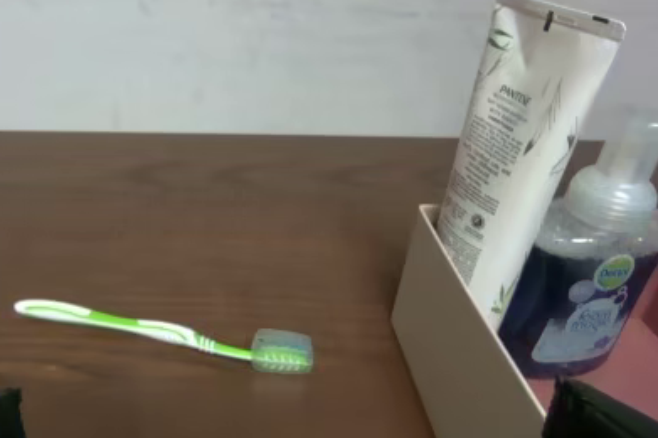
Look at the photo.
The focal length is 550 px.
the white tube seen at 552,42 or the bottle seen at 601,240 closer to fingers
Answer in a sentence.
Of the two candidates, the white tube seen at 552,42 and the bottle seen at 601,240, the one nearest the TCP is the white tube.
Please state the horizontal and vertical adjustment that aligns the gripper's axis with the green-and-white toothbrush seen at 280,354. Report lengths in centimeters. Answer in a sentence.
To center the green-and-white toothbrush seen at 280,354 on the tool axis, the gripper moves 0.4 cm to the right and 13.9 cm down.
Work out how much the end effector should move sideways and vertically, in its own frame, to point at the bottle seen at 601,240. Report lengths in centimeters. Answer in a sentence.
Aligning the claw with the bottle seen at 601,240 in the gripper's own frame takes 17.0 cm to the right and 6.2 cm down.
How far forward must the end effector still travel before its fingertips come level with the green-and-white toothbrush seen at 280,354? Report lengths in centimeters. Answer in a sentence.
Moving straight along its axis, the tool tip reaches the level of the green-and-white toothbrush seen at 280,354 after 18.1 cm.
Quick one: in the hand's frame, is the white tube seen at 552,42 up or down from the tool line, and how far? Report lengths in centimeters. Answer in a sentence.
The gripper's vertical error to the white tube seen at 552,42, expressed in its own frame, is 3.7 cm up.
